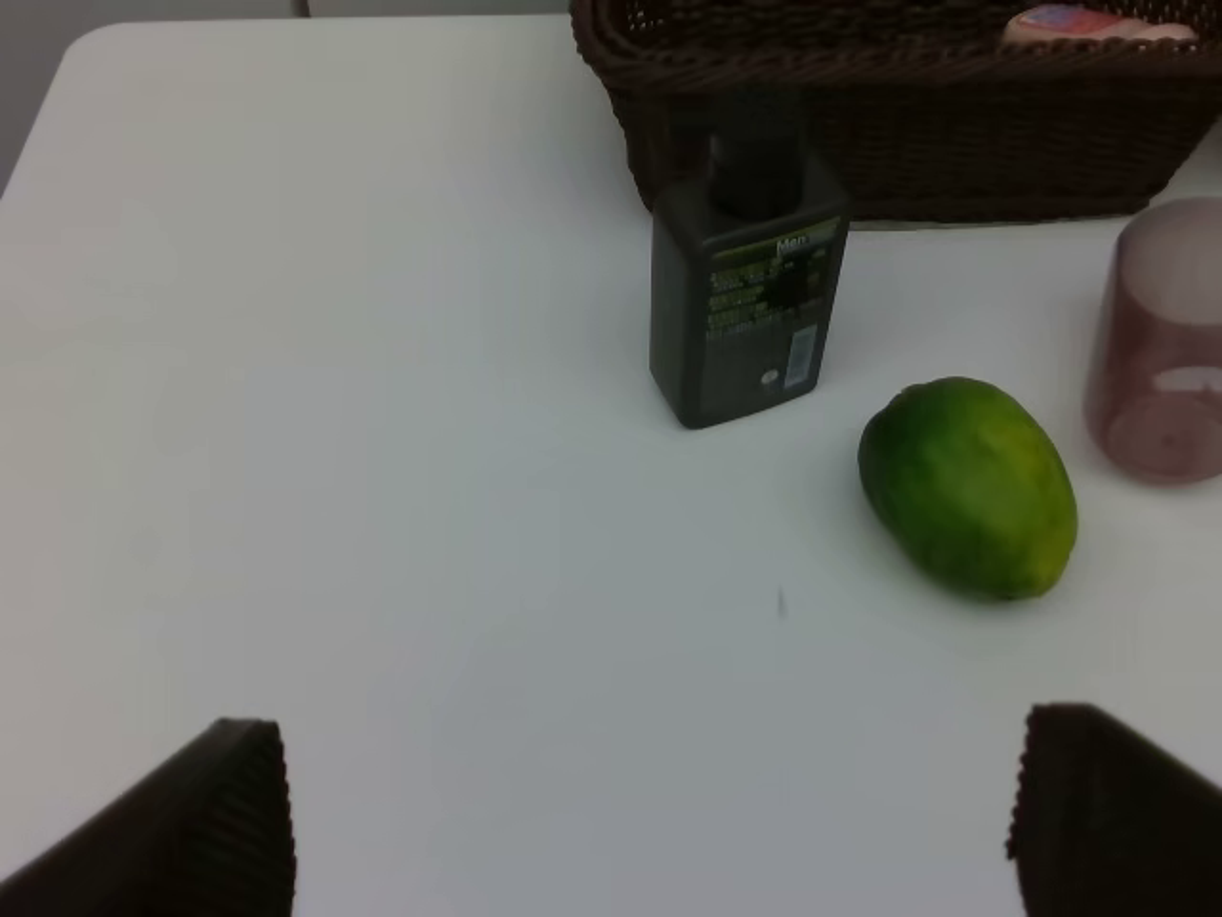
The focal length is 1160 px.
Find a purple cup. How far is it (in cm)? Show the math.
Location: (1163, 344)
Edges: (1154, 207), (1154, 484)
Size in pixels = 484 - 207 = 277 px
Physical size: about 8.7 cm
Depth = focal length * physical size / size in pixels = 1160 * 8.7 / 277 = 36.4 cm
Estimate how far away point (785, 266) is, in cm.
34.5
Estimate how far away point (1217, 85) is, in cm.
39.3
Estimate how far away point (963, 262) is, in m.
0.455
